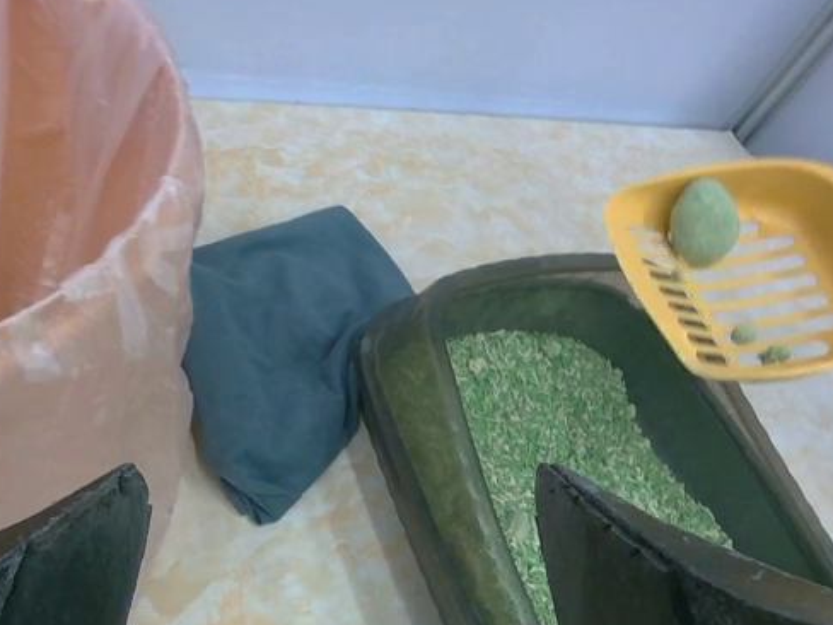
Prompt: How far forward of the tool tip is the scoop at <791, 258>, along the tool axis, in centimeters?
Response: 15.5 centimeters

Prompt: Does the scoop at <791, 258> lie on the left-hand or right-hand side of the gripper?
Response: right

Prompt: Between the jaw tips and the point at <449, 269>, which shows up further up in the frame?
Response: the point at <449, 269>

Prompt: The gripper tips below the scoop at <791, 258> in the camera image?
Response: yes

